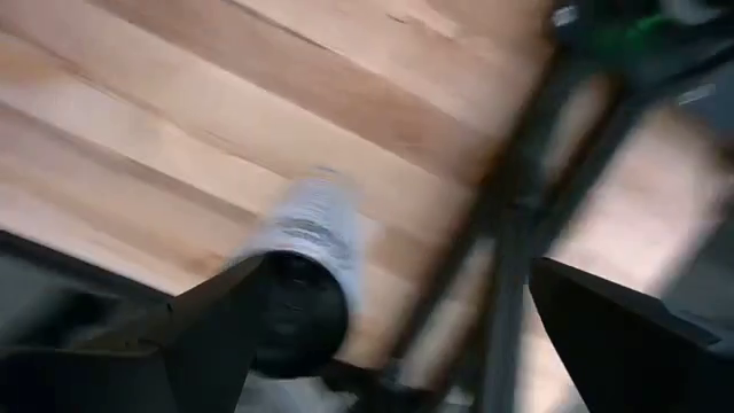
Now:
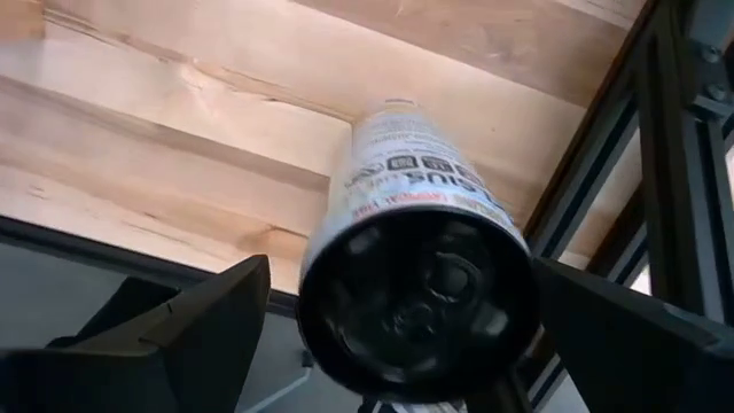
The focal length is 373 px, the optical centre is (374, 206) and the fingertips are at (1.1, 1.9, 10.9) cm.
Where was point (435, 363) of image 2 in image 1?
[293, 353]
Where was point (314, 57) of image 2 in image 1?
[269, 127]
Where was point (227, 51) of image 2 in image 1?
[200, 113]
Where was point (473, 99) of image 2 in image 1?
[386, 174]
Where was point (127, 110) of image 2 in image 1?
[114, 148]
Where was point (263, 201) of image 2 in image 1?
[205, 231]
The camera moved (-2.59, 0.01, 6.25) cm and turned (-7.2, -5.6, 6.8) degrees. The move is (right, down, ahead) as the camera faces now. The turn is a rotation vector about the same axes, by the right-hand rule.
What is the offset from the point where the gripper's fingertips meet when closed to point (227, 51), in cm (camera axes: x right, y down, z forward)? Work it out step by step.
Same point in image 1: (200, 113)
Lens distortion: small
Corrected for the turn = (200, 113) rotated by (7.2, 5.6, -6.8) degrees = (225, 86)
Disparity in y = 86 − 51 = 35 px
Pixels from centre = 86 − 206 = -120 px
Depth = (focal length × move down − pixels from centre × move ahead) ÷ disparity = (373 × 0.01 − (-120) × 6.25) ÷ 35 = (3.73 − (-750)) ÷ 35 = 753.73 ÷ 35 = 21.5 cm
Right of the camera = (x − centre x) × depth ÷ focal length = (227 − 374) × 21.5 ÷ 373 = -8.5 cm
Down from the camera = (y − centre y) × depth ÷ focal length = (51 − 206) × 21.5 ÷ 373 = -8.9 cm
From the fingertips = (right, down, depth) − fingertips = (-8.5, -8.9, 21.5) − (1.1, 1.9, 10.9) = (-9.6, -10.8, 10.6) cm
Is that point where the fingertips would close? no
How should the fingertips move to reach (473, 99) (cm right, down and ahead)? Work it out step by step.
Same point in image 1: (386, 174)
Lens distortion: small
Corrected for the turn = (386, 174) rotated by (7.2, 5.6, -6.8) degrees = (416, 122)
Disparity in x = 416 − 473 = -57 px
Pixels from centre = 416 − 374 = 42 px
Depth = (focal length × move right − pixels from centre × move ahead) ÷ disparity = (373 × (-2.59) − 42 × 6.25) ÷ (-57) = (-966.07 − 262.5) ÷ (-57) = -1228.57 ÷ (-57) = 21.6 cm
Right of the camera = (x − centre x) × depth ÷ focal length = (473 − 374) × 21.6 ÷ 373 = 5.7 cm
Down from the camera = (y − centre y) × depth ÷ focal length = (99 − 206) × 21.6 ÷ 373 = -6.2 cm
From the fingertips = (right, down, depth) − fingertips = (5.7, -6.2, 21.6) − (1.1, 1.9, 10.9) = (4.6, -8.1, 10.7) cm
Is that point where the fingertips would close? no
